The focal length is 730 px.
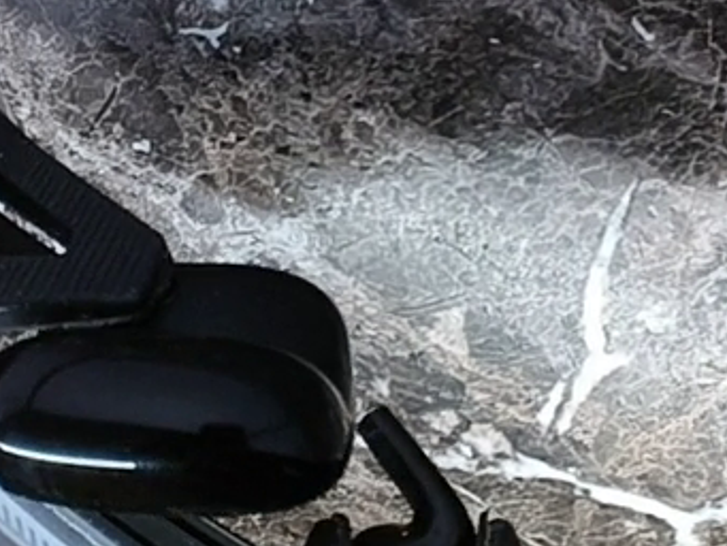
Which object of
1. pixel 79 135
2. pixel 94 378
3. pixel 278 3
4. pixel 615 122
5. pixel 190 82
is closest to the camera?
pixel 94 378

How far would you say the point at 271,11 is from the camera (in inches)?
7.36

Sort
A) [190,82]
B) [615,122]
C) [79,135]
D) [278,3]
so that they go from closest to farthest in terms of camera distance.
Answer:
[615,122]
[278,3]
[190,82]
[79,135]

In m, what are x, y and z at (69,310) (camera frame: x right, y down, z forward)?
(-0.044, 0.006, 0.103)

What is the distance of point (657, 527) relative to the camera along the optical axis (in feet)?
0.61

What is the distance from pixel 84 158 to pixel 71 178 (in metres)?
0.14

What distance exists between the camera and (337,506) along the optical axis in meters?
0.24

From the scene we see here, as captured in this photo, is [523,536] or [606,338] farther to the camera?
[523,536]

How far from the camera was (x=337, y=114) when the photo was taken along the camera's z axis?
18.8 centimetres

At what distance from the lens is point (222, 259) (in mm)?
224

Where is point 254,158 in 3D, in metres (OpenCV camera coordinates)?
(-0.031, -0.032, 0.205)

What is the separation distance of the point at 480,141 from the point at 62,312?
0.11 m

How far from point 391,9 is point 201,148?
2.94 inches

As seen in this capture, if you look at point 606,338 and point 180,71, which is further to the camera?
point 180,71

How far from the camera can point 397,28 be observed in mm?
173

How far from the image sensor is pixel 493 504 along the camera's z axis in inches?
8.24

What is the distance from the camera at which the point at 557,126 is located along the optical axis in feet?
0.54

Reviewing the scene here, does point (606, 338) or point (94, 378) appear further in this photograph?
point (606, 338)

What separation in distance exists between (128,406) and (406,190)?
0.383ft

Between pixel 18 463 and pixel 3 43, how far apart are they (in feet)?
0.70

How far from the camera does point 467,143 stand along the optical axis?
0.17 m

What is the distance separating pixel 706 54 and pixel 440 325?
0.320 feet

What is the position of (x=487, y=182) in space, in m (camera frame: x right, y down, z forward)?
(0.030, -0.022, 0.176)
